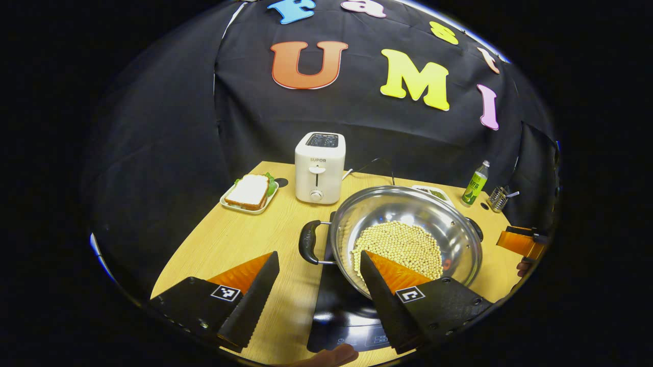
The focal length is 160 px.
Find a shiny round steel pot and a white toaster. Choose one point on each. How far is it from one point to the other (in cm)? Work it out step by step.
Shiny round steel pot: at (395, 203), depth ~ 33.8 cm
White toaster: at (320, 147), depth ~ 40.0 cm
Difference across the image ~ 22.9 cm
Depth difference = 40.0 - 33.8 = 6.2 cm
Total distance = sqrt(difference across the image**2 + depth difference**2) = sqrt(22.9**2 + 6.2**2) = 23.7 cm
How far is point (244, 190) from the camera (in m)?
0.44
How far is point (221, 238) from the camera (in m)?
0.32
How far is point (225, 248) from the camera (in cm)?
30.4
